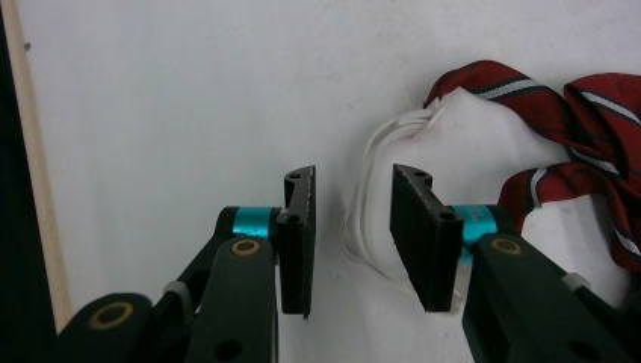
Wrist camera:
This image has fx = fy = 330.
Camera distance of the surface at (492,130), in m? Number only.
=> 0.131
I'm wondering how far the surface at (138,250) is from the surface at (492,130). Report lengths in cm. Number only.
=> 14.7
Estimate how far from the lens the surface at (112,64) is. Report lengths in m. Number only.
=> 0.133
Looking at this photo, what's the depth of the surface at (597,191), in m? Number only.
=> 0.126
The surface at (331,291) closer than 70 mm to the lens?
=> No
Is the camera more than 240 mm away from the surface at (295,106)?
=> No
